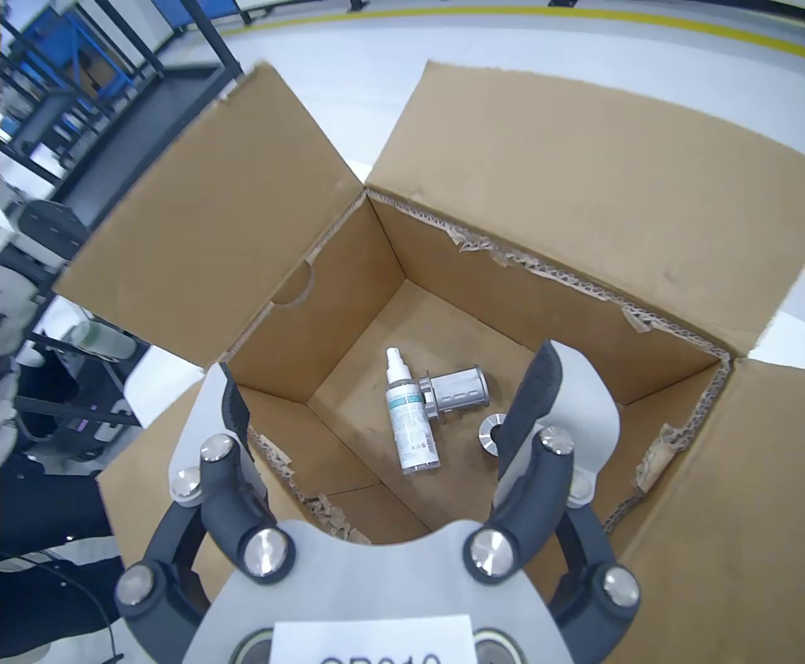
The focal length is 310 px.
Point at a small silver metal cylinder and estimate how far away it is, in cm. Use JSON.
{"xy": [465, 388], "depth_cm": 30.6}
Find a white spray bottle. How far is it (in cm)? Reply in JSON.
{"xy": [417, 453], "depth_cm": 29.7}
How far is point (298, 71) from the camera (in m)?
1.946
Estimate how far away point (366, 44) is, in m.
1.826
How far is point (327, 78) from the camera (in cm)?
180.1
